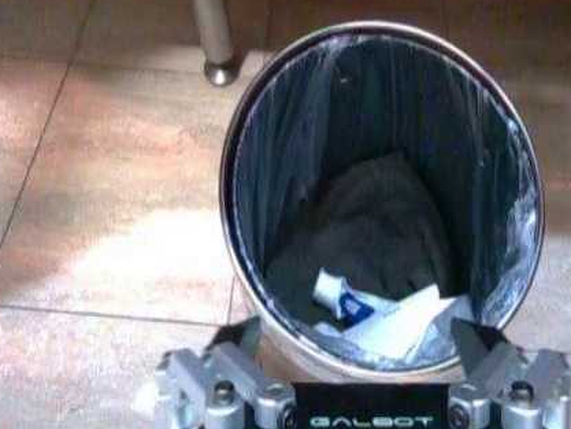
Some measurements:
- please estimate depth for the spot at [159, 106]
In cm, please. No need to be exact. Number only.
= 66
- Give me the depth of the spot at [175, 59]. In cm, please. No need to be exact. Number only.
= 69
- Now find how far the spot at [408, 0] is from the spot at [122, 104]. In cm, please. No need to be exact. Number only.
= 47
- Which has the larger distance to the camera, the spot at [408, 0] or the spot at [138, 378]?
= spot at [408, 0]
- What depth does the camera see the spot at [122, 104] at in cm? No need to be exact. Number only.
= 66
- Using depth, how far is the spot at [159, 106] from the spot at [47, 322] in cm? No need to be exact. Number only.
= 25
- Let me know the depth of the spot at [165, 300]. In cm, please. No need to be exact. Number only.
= 55
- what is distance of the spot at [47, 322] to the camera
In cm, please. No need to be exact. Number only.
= 55
